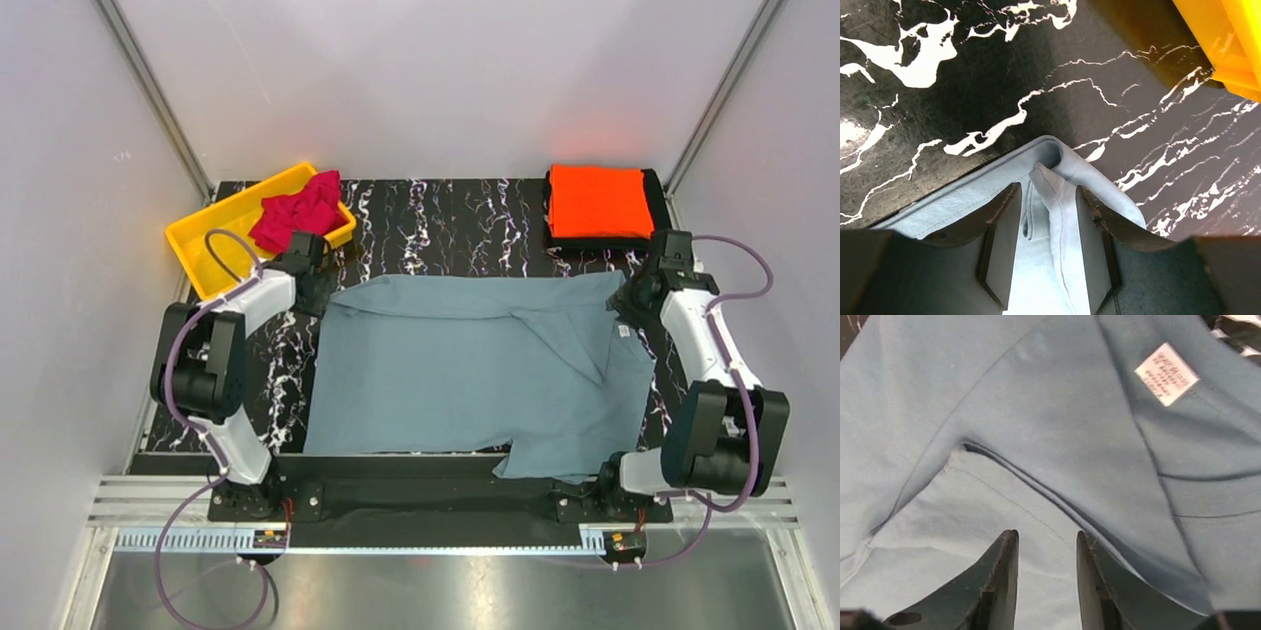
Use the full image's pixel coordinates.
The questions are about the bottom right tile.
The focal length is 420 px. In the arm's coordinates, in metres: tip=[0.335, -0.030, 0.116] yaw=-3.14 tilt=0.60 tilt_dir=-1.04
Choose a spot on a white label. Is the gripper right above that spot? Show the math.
White label: at (1166, 373)
Going straight down, the gripper lands at: (1106, 459)
Offset right in the image ≈ 0.030 m
Offset up in the image ≈ 0.050 m
Image right, in the arm's axes = (cos(yaw), sin(yaw)) = (cos(-3.14), sin(-3.14)) = (-1.000, -0.002)
Image up, in the arm's axes = (-sin(yaw), cos(yaw)) = (0.002, -1.000)
Move = offset right * image right + offset up * image up = 0.030 * (-1.000, -0.002) + 0.050 * (0.002, -1.000) = (-0.030, -0.050) m
Goal = tip + move = (0.335, -0.030) + (-0.030, -0.050) = (0.305, -0.080) m
Length of the move = sqrt((-0.030)^2 + (-0.050)^2) = 0.058 m
Lined up (within 0.02 m)? 0.058 >= 0.02, so no
